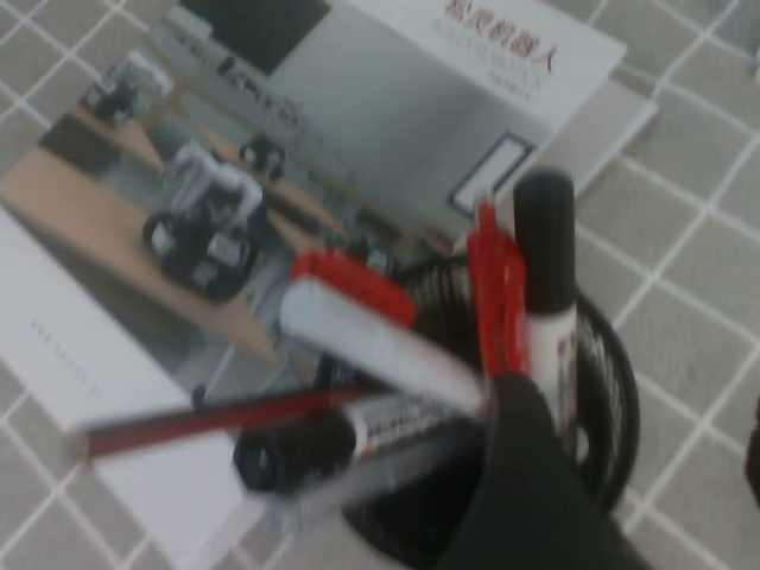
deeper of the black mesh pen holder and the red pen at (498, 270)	black mesh pen holder
